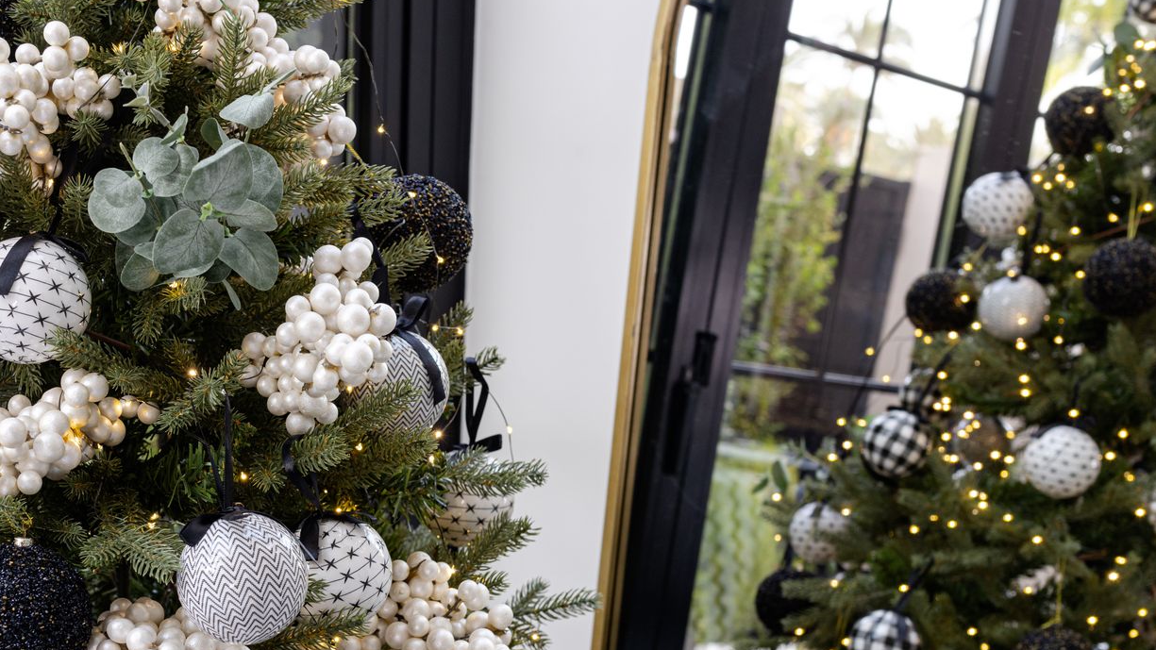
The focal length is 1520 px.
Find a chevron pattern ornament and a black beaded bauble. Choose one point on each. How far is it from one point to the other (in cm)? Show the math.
Chevron pattern ornament: pixel (244, 579), depth: about 106.3 cm
Black beaded bauble: pixel (16, 617), depth: about 106.1 cm
Difference across the image: about 16.1 cm
Depth difference = 106.3 - 106.1 = 0.2 cm
Straight-line distance = sqrt(difference across the image^2 + depth difference^2) = sqrt(16.1^2 + 0.2^2) = 16.1 cm
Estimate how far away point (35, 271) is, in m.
1.09
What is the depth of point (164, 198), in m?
1.07
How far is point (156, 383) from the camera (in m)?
1.16
